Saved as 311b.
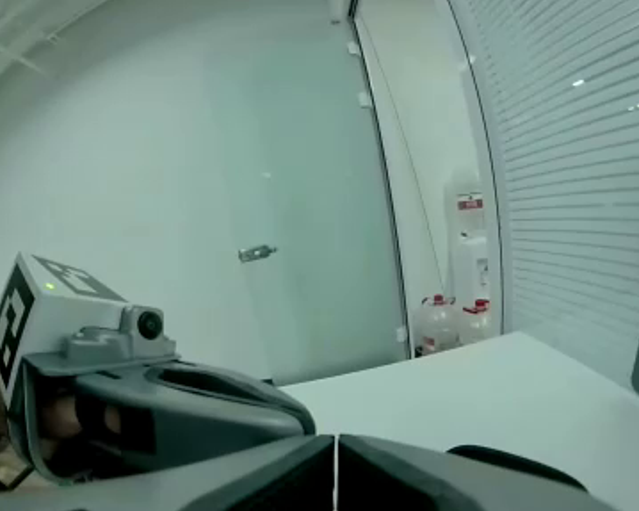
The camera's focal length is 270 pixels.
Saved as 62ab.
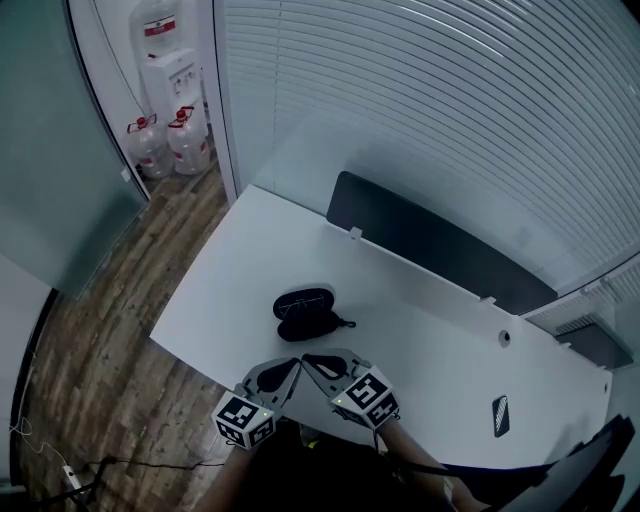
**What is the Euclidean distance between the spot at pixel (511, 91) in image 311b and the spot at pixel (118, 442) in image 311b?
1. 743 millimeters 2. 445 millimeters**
1. 743 millimeters

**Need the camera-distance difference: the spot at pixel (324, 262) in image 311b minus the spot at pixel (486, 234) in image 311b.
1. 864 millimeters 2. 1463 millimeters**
1. 864 millimeters

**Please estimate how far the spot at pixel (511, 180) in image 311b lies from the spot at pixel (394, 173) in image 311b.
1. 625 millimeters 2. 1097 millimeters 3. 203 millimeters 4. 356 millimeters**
2. 1097 millimeters

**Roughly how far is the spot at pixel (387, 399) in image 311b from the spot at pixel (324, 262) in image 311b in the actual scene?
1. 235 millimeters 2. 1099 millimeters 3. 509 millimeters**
2. 1099 millimeters

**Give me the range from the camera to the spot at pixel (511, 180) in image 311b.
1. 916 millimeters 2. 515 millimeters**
2. 515 millimeters

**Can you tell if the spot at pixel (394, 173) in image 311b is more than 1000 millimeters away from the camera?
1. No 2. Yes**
2. Yes

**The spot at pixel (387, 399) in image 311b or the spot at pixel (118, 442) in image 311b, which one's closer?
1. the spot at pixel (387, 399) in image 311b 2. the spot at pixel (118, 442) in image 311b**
2. the spot at pixel (118, 442) in image 311b

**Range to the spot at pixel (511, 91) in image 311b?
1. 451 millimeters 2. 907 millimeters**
1. 451 millimeters

